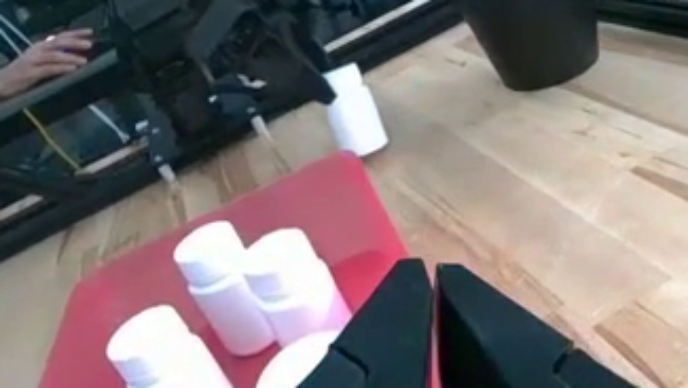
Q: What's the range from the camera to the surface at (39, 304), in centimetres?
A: 61.5
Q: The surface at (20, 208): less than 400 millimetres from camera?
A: No.
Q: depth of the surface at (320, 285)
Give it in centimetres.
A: 34.8
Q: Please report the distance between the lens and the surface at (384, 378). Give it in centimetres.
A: 6.8
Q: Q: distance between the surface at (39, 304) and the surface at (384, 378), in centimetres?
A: 61.5
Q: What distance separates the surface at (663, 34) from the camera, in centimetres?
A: 53.9
